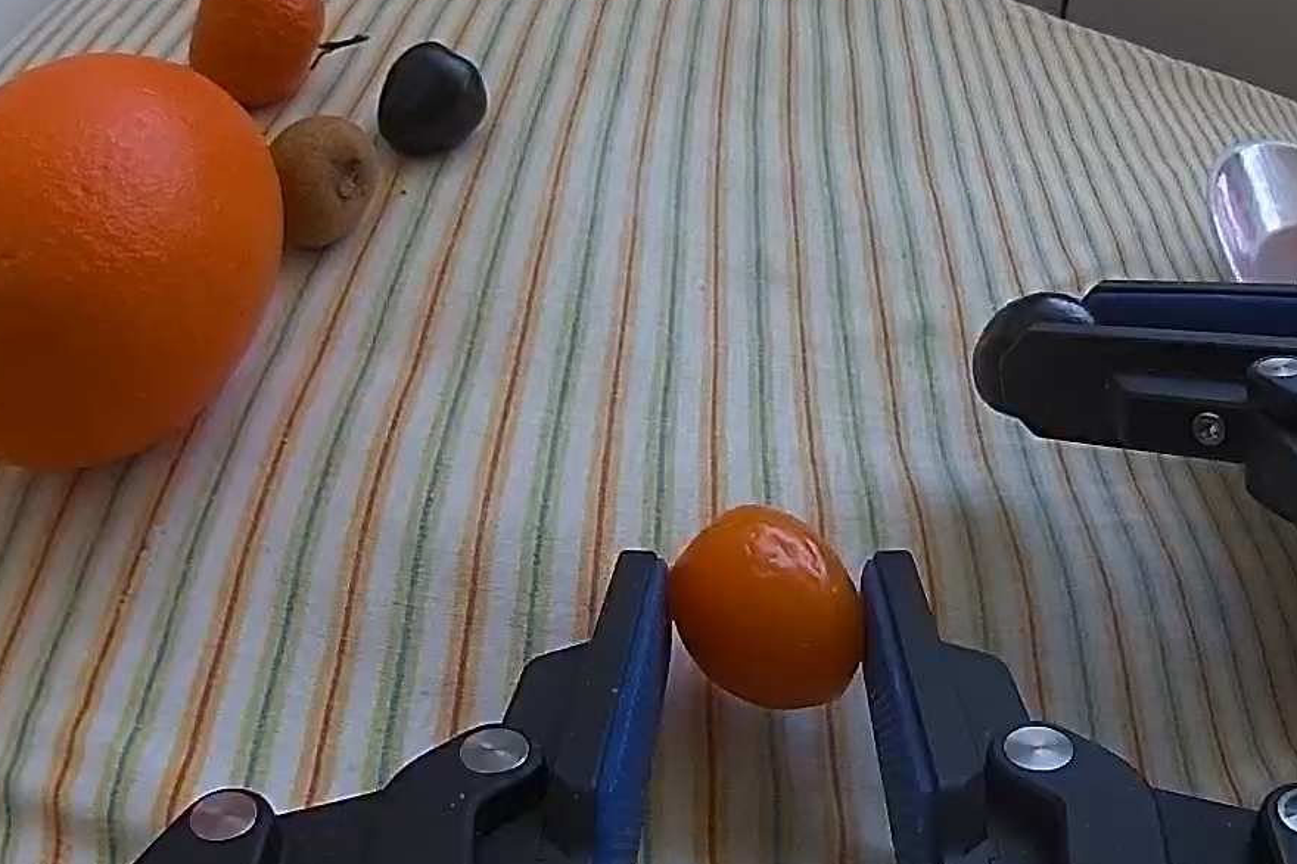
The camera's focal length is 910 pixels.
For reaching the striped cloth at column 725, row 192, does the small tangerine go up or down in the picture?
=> down
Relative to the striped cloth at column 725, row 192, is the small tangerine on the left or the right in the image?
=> left
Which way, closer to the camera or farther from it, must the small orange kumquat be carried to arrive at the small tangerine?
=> farther
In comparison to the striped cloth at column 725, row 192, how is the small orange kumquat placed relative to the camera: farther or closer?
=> closer
